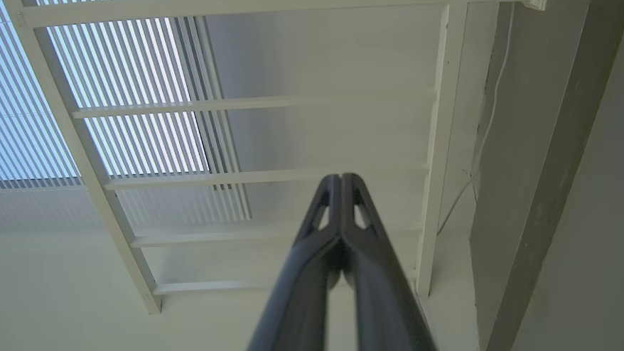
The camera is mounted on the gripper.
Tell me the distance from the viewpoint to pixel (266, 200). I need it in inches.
Somewhere near 47 inches.

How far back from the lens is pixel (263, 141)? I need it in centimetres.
111 centimetres, roughly.

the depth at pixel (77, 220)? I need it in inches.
Looks like 52 inches.

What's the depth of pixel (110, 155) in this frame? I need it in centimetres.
It's about 109 centimetres away.

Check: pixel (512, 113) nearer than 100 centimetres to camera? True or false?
True.

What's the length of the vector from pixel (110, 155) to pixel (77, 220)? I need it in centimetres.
Around 40 centimetres.

